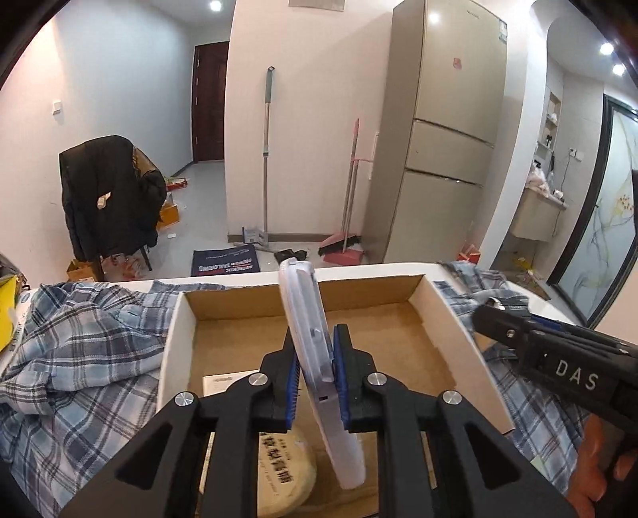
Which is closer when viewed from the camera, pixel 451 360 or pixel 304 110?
pixel 451 360

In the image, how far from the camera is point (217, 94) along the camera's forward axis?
2.905 metres

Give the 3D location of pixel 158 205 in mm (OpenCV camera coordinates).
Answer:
(-842, -338, 1060)

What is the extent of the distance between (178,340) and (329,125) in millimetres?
1449

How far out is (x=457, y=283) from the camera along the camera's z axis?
1.041 feet

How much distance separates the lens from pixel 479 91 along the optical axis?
74.9 centimetres

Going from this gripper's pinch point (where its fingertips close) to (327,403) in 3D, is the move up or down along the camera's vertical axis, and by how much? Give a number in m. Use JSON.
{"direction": "down", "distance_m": 0.021}

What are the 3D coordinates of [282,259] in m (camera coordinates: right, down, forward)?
(-0.227, -0.063, 1.544)

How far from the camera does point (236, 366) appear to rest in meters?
0.184

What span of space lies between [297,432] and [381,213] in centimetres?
136.1

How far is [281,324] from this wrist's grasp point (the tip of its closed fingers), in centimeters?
10.0

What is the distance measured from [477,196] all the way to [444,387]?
1.327 metres

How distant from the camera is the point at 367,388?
70 millimetres

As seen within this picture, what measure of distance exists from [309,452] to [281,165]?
1500 millimetres

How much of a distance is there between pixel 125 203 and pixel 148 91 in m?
2.095

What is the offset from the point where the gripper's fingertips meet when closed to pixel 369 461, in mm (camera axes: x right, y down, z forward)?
(36, 103, 2)

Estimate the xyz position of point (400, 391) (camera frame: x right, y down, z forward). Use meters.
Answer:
(0.026, 0.039, 0.067)

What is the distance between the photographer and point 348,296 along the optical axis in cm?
23.5

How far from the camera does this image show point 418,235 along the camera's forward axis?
125.4cm

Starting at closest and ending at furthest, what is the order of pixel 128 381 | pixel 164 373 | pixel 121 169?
pixel 164 373 → pixel 128 381 → pixel 121 169

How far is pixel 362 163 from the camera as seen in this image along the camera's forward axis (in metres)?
1.416

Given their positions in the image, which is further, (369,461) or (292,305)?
(369,461)

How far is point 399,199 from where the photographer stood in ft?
3.676

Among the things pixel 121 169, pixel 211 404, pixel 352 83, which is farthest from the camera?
pixel 352 83

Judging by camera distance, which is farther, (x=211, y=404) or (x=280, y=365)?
(x=280, y=365)

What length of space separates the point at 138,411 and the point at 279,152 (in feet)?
4.805

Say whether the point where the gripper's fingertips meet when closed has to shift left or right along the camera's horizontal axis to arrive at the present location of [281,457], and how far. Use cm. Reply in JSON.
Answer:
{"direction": "left", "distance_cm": 1.9}
